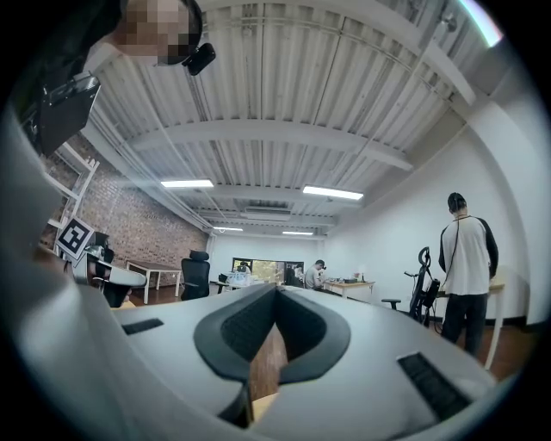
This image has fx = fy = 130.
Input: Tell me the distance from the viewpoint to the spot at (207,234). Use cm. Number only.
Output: 533.3
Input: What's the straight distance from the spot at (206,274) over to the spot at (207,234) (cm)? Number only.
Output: 409.7
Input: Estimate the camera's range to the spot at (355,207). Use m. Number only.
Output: 3.014
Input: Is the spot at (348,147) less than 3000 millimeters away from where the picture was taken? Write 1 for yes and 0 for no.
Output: 1
